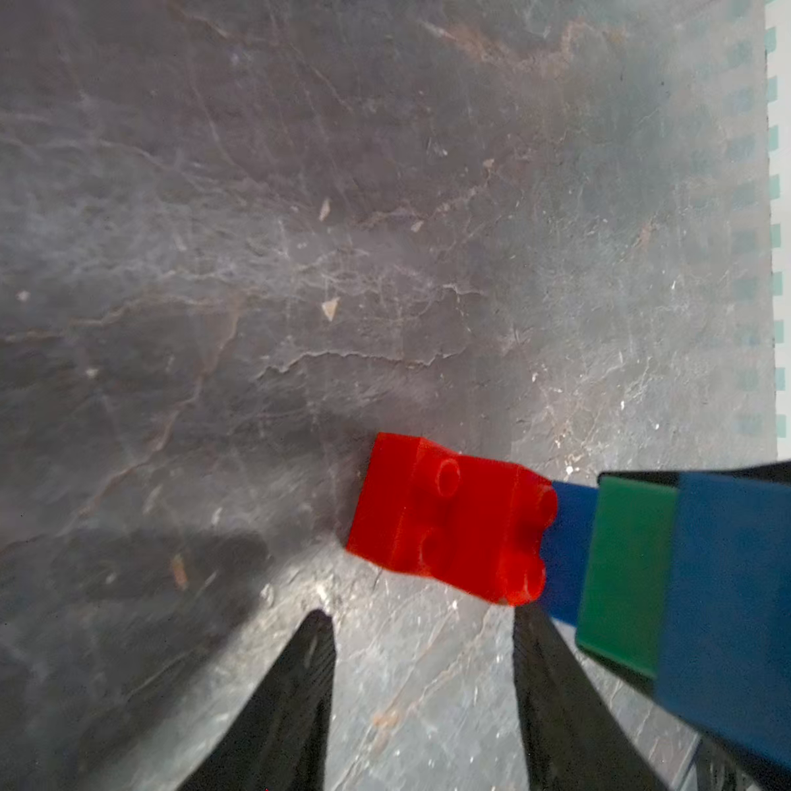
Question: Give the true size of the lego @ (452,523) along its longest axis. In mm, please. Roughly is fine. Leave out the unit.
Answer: 50

